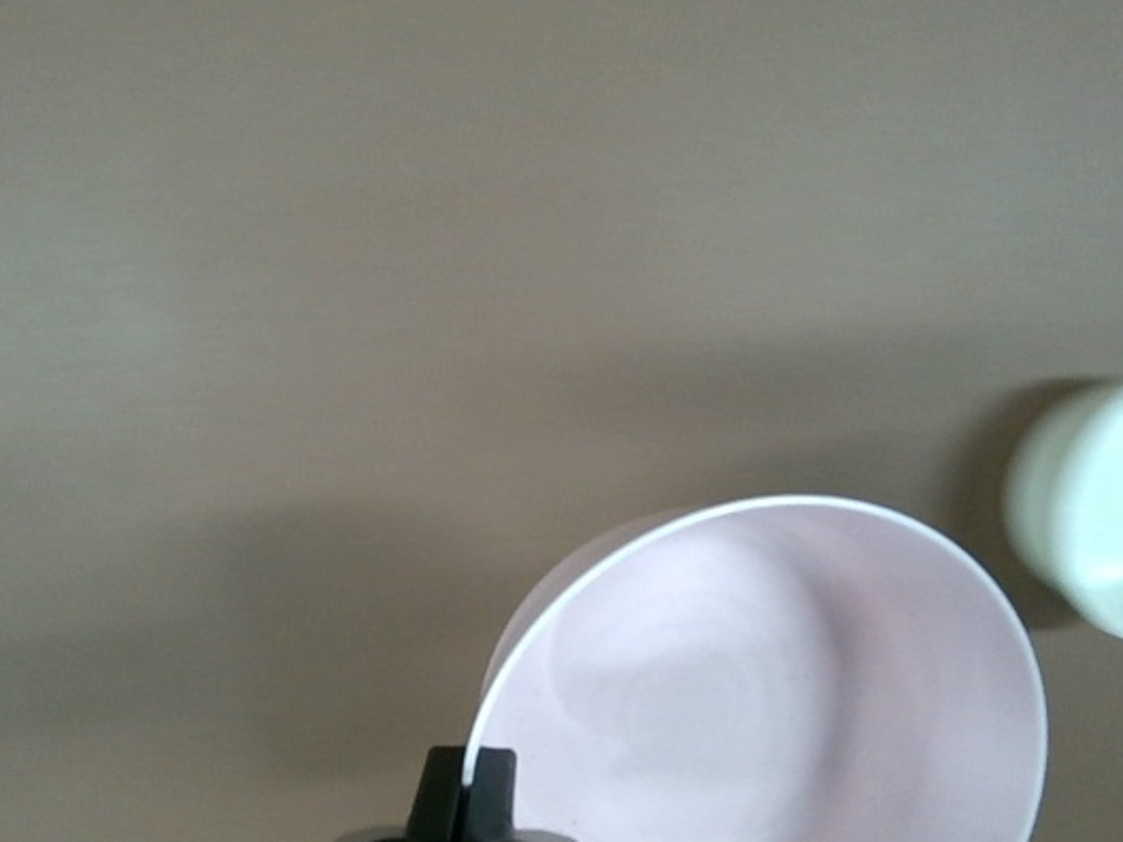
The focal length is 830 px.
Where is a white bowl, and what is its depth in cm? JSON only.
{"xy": [1109, 504], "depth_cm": 35.7}
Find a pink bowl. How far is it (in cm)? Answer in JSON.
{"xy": [781, 732], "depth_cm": 20.6}
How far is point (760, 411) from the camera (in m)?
0.35
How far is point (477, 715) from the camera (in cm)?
15.2
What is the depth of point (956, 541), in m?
0.38
